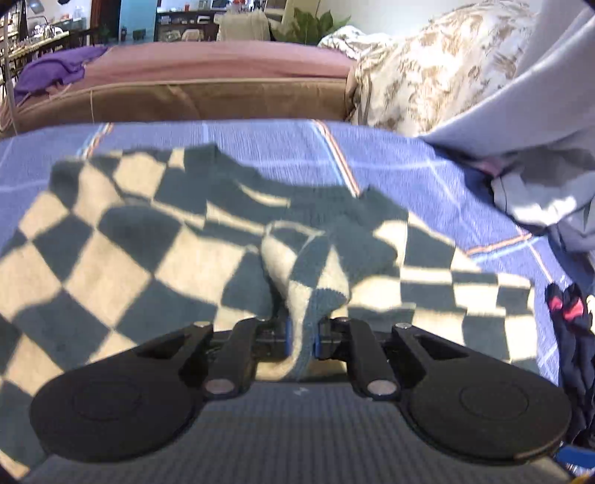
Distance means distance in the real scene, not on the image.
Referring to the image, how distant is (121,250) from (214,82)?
0.632 metres

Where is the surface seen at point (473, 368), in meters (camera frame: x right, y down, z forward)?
(0.049, 0.036, 0.061)

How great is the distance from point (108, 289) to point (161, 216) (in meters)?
0.068

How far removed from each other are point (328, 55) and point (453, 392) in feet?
4.100

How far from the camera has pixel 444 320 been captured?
0.186m

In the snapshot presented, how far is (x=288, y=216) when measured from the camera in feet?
0.768

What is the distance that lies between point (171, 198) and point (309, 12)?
230.8cm

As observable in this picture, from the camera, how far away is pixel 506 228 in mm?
342

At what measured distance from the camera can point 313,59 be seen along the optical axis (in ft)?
2.756

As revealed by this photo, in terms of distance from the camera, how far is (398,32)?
1114 mm

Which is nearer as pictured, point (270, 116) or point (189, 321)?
point (189, 321)

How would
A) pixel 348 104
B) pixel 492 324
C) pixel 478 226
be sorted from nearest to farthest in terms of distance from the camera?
pixel 492 324, pixel 478 226, pixel 348 104

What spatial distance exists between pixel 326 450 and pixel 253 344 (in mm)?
45

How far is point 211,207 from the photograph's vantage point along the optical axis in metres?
0.219

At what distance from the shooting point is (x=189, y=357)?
71mm

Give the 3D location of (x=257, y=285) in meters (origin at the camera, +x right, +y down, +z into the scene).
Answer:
(-0.027, 0.028, 0.170)

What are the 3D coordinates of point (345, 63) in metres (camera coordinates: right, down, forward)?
(0.175, -0.694, 0.921)

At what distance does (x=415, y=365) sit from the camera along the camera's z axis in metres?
0.070

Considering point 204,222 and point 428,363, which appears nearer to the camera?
point 428,363

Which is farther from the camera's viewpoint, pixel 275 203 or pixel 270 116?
pixel 270 116

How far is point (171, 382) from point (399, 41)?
40.90 inches

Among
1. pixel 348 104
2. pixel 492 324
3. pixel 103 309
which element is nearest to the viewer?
pixel 103 309

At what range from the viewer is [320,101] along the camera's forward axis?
2.657 feet
